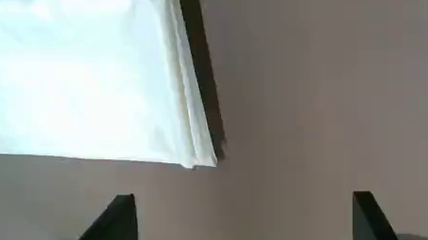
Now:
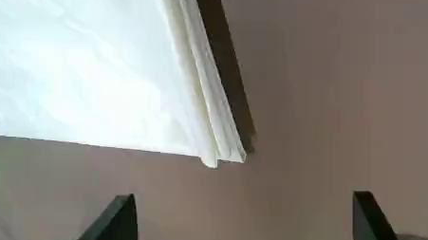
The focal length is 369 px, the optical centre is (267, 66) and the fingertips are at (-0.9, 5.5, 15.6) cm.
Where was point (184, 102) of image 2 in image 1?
[171, 116]
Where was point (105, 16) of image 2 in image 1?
[110, 42]
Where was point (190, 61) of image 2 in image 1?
[179, 81]
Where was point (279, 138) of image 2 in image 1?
[246, 145]
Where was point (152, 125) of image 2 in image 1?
[139, 137]
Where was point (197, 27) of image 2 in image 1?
[187, 52]
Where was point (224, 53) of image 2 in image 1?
[204, 75]
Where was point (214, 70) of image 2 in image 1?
[196, 88]
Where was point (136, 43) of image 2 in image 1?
[134, 65]
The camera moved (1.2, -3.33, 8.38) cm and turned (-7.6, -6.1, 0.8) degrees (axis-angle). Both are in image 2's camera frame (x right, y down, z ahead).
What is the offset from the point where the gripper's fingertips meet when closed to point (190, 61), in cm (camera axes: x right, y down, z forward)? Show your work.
In image 1: (179, 81)
Lens distortion: small
Without the rotation = (179, 81) rotated by (7.6, 6.1, -0.8) degrees = (219, 33)
Parallax in x = 219 − 190 = 29 px
Pixels from centre = 219 − 267 = -48 px
Depth = (focal length × move right − pixels from centre × move ahead) / parallax = (369 × 1.2 − (-48) × 8.38) / 29 = (442.8 − (-402.24)) / 29 = 845.04 / 29 = 29.1 cm
Right of the camera = (x − centre x) × depth / focal length = (190 − 267) × 29.1 / 369 = -6.1 cm
Down from the camera = (y − centre y) × depth / focal length = (61 − 66) × 29.1 / 369 = -0.4 cm
Offset = (right, down, depth) − fingertips = (-6.1, -0.4, 29.1) − (-0.9, 5.5, 15.6) = (-5.2, -5.9, 13.5) cm
Between the fingers? no
